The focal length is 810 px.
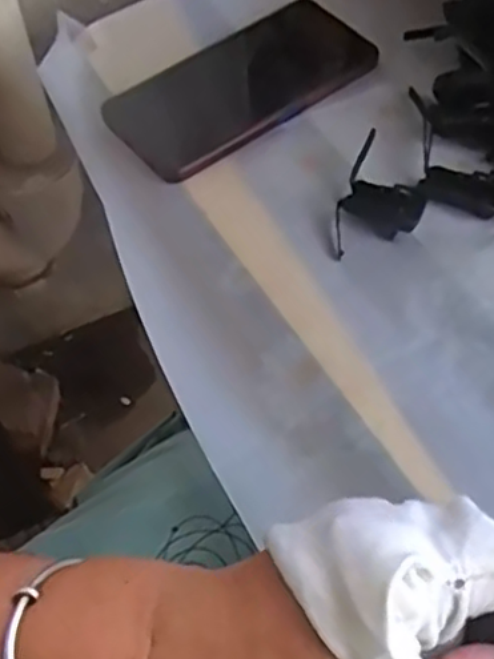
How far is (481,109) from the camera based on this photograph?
480 mm

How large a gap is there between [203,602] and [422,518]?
0.071 m

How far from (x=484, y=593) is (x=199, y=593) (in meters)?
0.086

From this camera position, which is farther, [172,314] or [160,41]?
[160,41]

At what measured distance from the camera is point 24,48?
611mm

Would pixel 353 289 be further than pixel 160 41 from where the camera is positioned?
No

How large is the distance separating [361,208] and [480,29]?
6.12 inches

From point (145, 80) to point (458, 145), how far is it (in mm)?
198

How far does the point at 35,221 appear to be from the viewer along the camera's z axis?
71.4cm

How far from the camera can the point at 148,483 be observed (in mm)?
420

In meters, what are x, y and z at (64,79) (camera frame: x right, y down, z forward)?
(-0.112, -0.154, 0.525)

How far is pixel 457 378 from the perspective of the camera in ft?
1.287

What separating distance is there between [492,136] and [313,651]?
0.345 meters

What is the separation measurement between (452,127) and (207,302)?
17.9 cm

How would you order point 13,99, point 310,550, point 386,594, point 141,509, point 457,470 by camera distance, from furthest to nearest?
point 13,99 → point 141,509 → point 457,470 → point 310,550 → point 386,594

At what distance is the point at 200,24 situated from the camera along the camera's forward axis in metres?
0.545

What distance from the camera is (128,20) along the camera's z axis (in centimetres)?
55.8

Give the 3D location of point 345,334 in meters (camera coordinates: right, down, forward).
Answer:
(0.050, 0.003, 0.411)

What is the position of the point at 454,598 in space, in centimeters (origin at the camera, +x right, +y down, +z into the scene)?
(5.8, 7.5, 22.0)

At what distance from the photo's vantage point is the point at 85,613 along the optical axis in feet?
0.828

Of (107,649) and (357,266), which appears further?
(357,266)

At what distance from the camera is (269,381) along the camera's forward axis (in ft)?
1.351

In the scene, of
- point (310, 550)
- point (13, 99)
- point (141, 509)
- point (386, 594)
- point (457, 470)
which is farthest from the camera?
point (13, 99)
